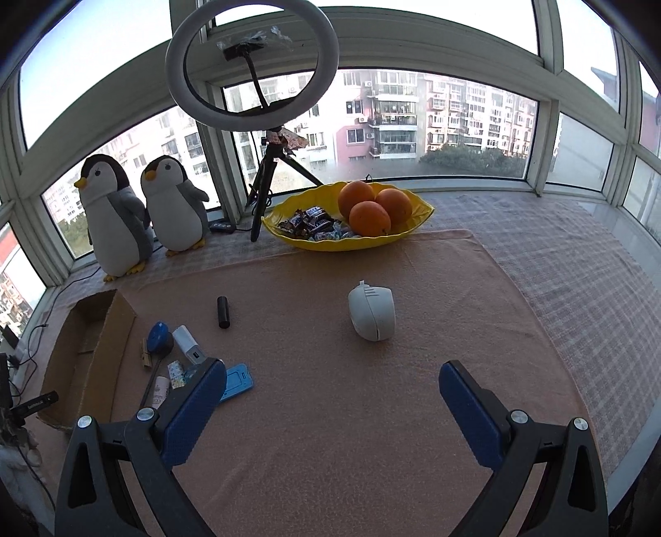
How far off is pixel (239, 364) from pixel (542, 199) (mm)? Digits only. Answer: 916
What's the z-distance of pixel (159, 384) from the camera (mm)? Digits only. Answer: 256
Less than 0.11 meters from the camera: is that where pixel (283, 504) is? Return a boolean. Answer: false
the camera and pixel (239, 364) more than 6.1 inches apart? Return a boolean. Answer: true
